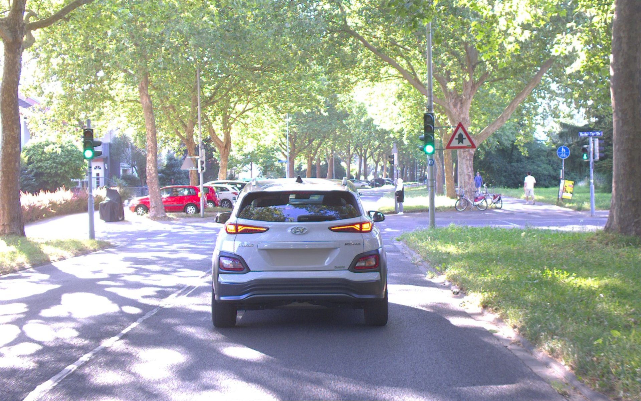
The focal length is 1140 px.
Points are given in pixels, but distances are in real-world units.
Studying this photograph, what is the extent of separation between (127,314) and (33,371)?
422 centimetres

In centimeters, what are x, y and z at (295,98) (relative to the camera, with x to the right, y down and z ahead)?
(-127, -550, 6482)

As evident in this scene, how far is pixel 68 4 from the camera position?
3801cm

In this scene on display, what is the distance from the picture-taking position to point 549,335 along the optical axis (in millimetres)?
10366

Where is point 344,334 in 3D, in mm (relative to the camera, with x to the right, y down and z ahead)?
(267, 1391, 11604)

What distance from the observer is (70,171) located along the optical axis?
68.6 metres

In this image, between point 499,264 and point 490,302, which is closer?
point 490,302

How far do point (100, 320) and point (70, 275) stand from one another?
293 inches

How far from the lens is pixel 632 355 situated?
8.70 metres

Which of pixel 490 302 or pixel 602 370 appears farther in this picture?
pixel 490 302

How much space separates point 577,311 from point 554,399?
3.72 m

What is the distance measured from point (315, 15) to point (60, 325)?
34526mm

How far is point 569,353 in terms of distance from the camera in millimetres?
9329

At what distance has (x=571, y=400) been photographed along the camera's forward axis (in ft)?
26.1

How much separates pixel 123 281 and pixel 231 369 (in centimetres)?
944

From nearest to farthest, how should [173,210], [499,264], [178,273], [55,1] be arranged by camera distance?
[499,264], [178,273], [55,1], [173,210]

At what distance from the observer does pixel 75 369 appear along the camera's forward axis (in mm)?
9543

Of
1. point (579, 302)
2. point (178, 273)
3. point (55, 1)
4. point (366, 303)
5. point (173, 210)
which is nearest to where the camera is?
point (366, 303)

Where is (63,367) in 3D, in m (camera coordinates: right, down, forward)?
(-2.18, 1.45, 9.80)

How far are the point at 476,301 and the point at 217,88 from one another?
53.1m

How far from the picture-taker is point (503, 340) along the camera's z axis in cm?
1108

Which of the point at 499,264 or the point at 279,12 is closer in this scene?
the point at 499,264

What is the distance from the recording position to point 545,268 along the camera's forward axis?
16.6 metres
